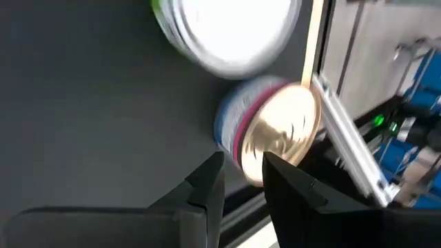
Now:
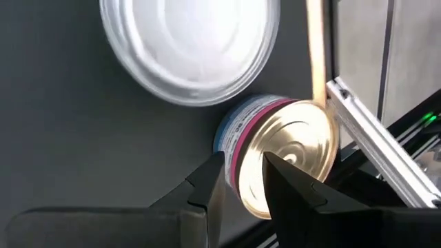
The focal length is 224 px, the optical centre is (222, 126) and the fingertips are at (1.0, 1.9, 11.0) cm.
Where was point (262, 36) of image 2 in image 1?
[284, 24]
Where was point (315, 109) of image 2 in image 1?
[308, 94]
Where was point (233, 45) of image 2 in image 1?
[263, 30]
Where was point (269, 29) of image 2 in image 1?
[290, 19]
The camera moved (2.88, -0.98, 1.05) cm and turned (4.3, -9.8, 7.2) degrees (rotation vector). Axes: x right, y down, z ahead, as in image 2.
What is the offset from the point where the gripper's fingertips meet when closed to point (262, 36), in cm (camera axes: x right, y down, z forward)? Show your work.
Same point in image 1: (284, 24)
Lens distortion: small
With the camera's turn undone = (284, 24) rotated by (-4.3, 9.8, -7.2) degrees = (312, 29)
Parallax in x = 312 − 262 = 50 px
Pixels from centre = 312 − 222 = 90 px
Depth = (focal length × move right − pixels from centre × move ahead) ÷ parallax = (224 × 2.88 − 90 × 1.05) ÷ 50 = (645.12 − 94.5) ÷ 50 = 550.62 ÷ 50 = 11.0 cm
Right of the camera = (x − centre x) × depth ÷ focal length = (262 − 222) × 11.0 ÷ 224 = 2.0 cm
Down from the camera = (y − centre y) × depth ÷ focal length = (36 − 126) × 11.0 ÷ 224 = -4.4 cm
Offset = (right, down, depth) − fingertips = (2.0, -4.4, 11.0) − (1.0, 1.9, 11.0) = (1.0, -6.3, 0.0) cm
Is that point where the fingertips would close? no
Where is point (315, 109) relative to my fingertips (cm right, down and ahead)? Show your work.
Same point in image 1: (308, 94)
Lens distortion: small
With the camera's turn undone = (308, 94) rotated by (-4.3, 9.8, -7.2) degrees = (350, 95)
Parallax in x = 350 − 315 = 35 px
Pixels from centre = 350 − 222 = 128 px
Depth = (focal length × move right − pixels from centre × move ahead) ÷ parallax = (224 × 2.88 − 128 × 1.05) ÷ 35 = (645.12 − 134.4) ÷ 35 = 510.72 ÷ 35 = 14.6 cm
Right of the camera = (x − centre x) × depth ÷ focal length = (315 − 222) × 14.6 ÷ 224 = 6.1 cm
Down from the camera = (y − centre y) × depth ÷ focal length = (109 − 126) × 14.6 ÷ 224 = -1.1 cm
Offset = (right, down, depth) − fingertips = (6.1, -1.1, 14.6) − (1.0, 1.9, 11.0) = (5.1, -3.0, 3.6) cm
Is that point where the fingertips would close? no
